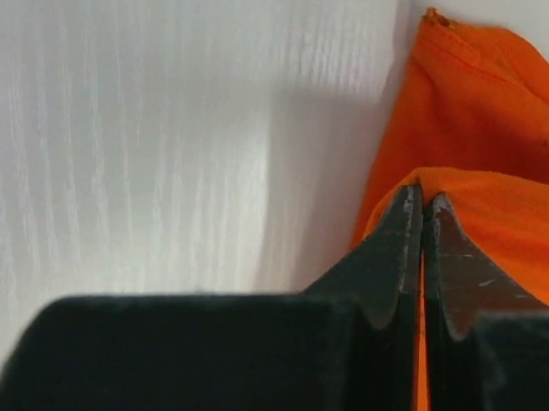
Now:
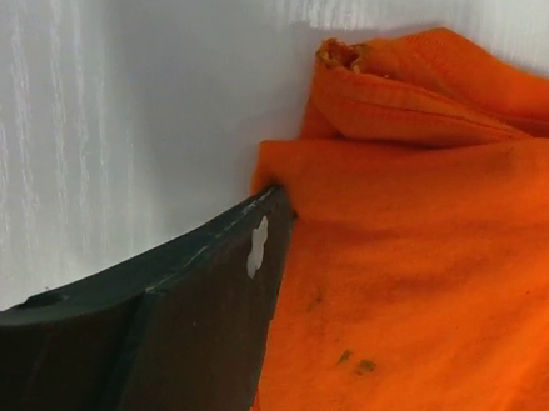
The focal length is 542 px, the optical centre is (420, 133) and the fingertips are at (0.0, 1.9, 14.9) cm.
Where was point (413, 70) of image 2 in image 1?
[487, 49]
